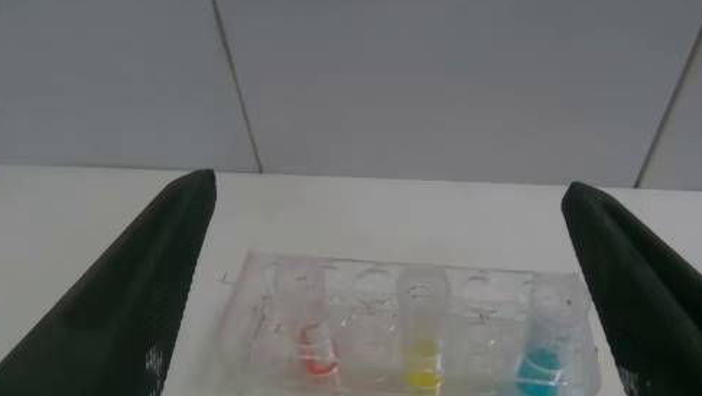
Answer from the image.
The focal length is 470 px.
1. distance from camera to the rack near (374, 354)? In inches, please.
Approximately 13.8in.
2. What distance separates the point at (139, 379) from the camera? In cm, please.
Approximately 7.8cm.
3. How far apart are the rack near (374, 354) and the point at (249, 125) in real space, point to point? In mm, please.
Approximately 278mm.
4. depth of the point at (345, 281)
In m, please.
Approximately 0.411m.
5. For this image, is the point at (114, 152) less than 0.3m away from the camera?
No.
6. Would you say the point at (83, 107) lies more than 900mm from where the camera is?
No.
